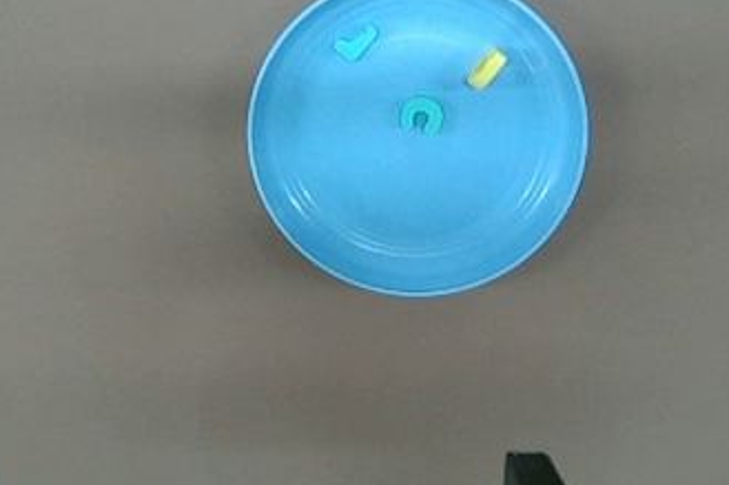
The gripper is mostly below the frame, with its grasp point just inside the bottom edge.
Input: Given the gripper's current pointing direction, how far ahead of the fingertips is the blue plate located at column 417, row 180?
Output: Approx. 36.7 centimeters
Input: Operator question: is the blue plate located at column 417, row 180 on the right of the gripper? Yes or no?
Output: Yes
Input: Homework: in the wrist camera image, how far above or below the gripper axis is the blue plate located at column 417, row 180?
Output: Up: 1.0 centimeters
